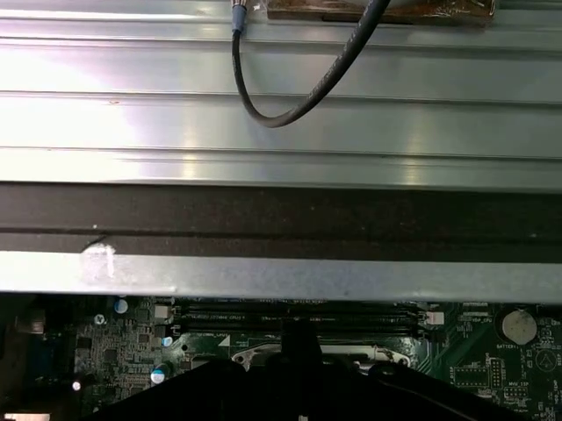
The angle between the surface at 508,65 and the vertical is 90°.
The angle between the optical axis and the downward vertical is 4°.
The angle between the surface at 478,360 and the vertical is 87°.
